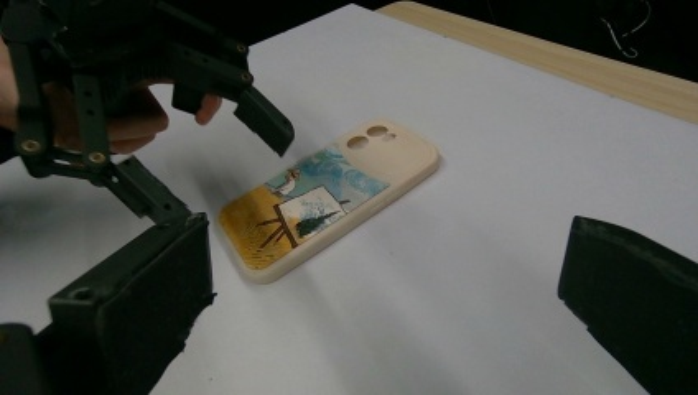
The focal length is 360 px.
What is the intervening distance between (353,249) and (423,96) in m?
0.185

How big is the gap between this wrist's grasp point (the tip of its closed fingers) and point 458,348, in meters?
0.113

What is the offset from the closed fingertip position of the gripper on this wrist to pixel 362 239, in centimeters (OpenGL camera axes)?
(0.2, -2.0, -13.2)

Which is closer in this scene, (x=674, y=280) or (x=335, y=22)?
(x=674, y=280)

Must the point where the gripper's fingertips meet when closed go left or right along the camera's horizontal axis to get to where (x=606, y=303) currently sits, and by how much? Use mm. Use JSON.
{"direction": "right", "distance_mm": 46}

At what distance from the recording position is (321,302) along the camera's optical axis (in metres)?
0.218

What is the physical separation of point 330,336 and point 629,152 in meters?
0.245

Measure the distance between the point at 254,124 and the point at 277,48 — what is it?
0.312m

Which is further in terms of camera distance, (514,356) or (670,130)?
(670,130)

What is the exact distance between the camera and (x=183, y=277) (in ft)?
0.246

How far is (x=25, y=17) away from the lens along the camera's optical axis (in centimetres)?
16.9

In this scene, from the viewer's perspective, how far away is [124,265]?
2.51 inches

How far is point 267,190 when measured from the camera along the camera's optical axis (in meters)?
0.280

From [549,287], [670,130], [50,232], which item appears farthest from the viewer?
[50,232]

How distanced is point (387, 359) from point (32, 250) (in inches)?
12.21

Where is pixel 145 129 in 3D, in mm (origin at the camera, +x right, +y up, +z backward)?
(-131, 45, -230)

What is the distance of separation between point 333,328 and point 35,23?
21.4 cm

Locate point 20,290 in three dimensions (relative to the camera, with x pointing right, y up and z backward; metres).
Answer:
(-0.250, -0.070, -0.271)

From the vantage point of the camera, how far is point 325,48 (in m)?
0.459

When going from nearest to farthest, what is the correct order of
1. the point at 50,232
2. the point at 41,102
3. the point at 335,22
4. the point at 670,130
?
the point at 41,102 → the point at 670,130 → the point at 50,232 → the point at 335,22

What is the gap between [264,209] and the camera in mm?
265

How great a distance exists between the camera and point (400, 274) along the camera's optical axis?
22.1cm

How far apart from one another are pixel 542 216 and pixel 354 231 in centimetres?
12.4

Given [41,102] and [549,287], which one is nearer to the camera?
[41,102]

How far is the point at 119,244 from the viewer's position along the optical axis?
28.4 centimetres

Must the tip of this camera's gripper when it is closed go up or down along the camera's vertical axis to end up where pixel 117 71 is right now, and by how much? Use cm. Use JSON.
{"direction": "up", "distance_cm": 7.6}

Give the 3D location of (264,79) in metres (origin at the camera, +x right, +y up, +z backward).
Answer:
(-0.101, 0.144, -0.432)
